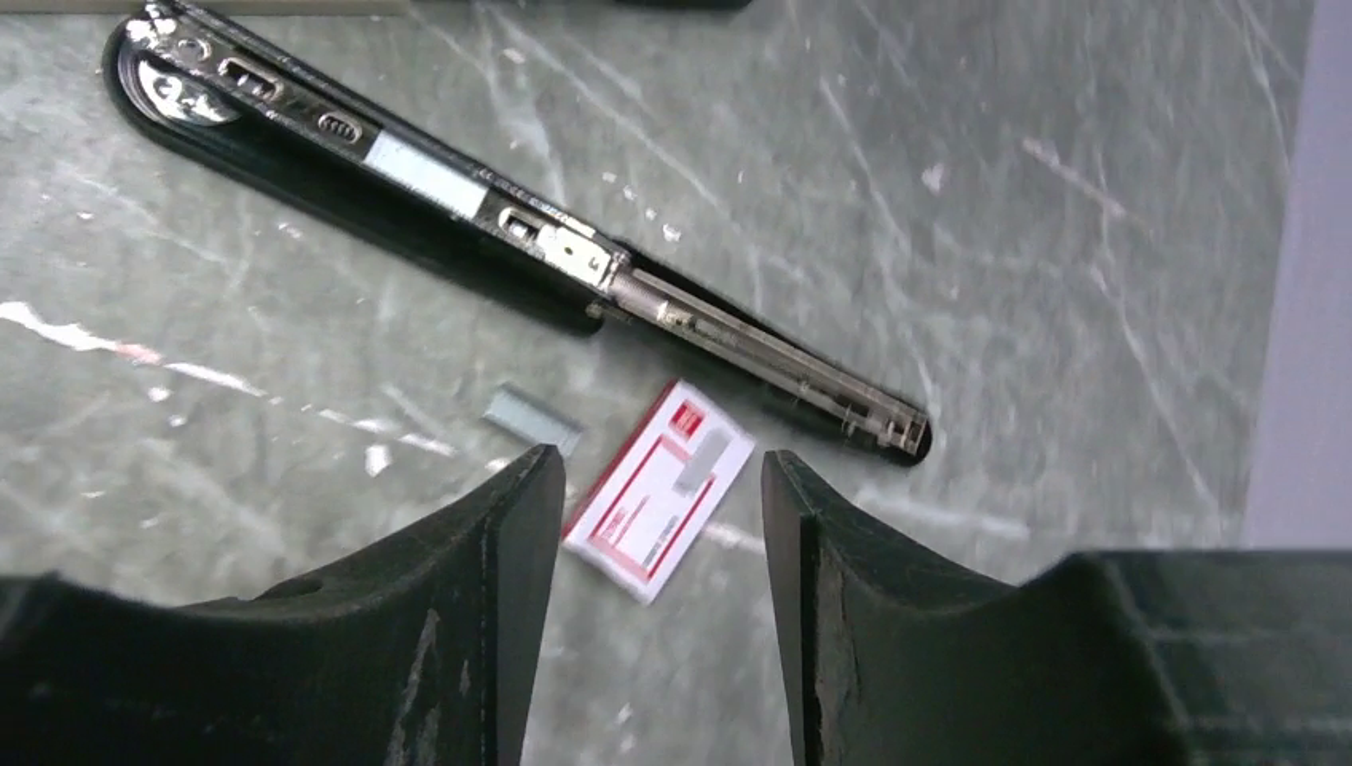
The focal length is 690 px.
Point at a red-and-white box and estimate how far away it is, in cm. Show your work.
Location: (644, 509)
Opposite edges: (603, 570), (718, 408)
Apparent size = √((718 - 603)² + (570 - 408)²) = 199 px
True size ≈ 6.9 cm
Depth = focal length · true size / apparent size = 690 · 6.9 / 199 = 23.9 cm
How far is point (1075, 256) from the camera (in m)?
0.35
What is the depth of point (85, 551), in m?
0.18
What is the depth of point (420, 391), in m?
0.22
